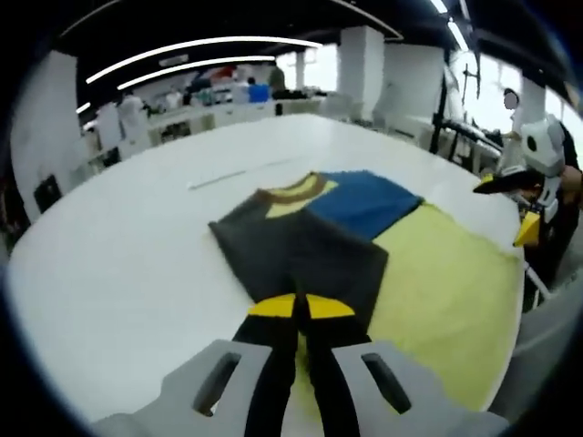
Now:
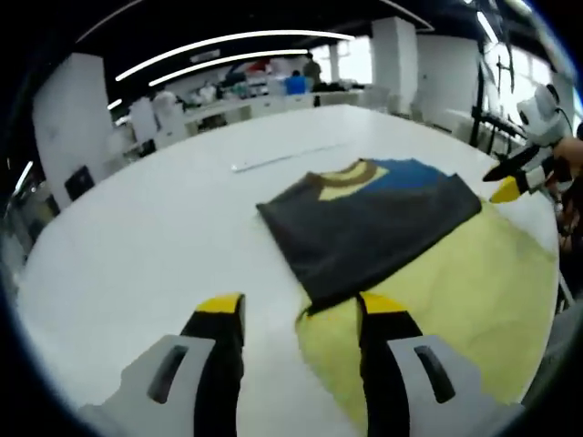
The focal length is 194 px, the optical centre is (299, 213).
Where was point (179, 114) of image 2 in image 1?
[144, 121]
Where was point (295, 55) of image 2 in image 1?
[262, 61]
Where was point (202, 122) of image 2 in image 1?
[166, 129]
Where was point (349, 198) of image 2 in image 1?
[295, 214]
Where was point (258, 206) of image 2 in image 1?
[210, 224]
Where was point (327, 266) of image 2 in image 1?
[271, 283]
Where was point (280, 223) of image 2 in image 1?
[229, 242]
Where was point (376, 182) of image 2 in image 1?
[324, 197]
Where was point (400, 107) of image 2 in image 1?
[362, 114]
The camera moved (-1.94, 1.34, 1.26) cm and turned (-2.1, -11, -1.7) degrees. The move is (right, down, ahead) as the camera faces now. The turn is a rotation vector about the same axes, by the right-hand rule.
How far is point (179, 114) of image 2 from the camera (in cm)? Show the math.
Match in image 1: (144, 121)
Lens distortion: too large to triangulate
Depth by eye ~ 162.5 cm
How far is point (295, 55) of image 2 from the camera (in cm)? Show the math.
Match in image 1: (262, 61)
Lens distortion: too large to triangulate
Depth by eye ~ 480.4 cm
